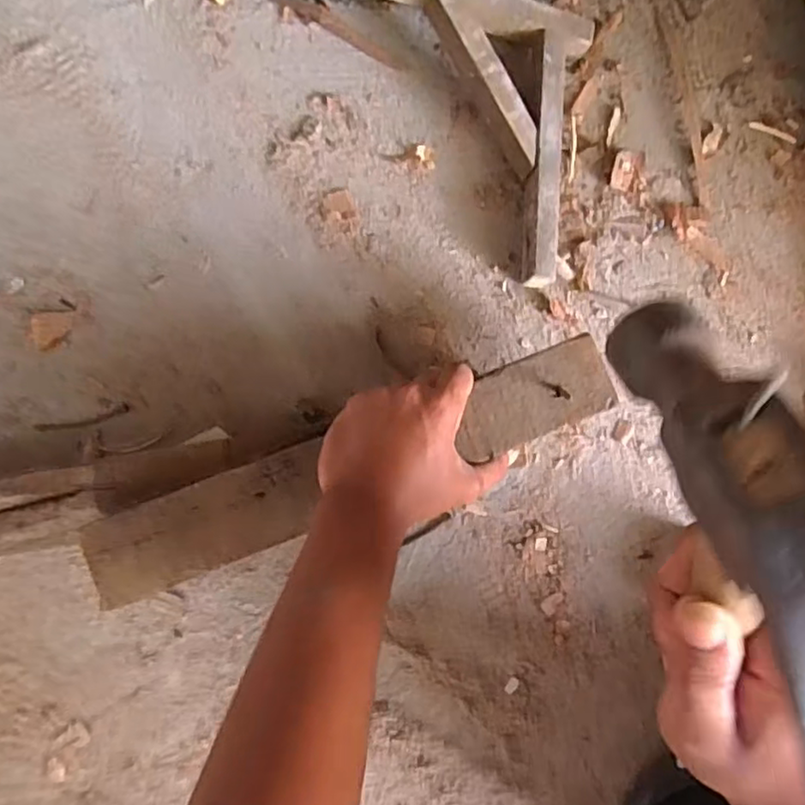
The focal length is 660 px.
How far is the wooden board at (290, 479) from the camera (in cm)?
44.9
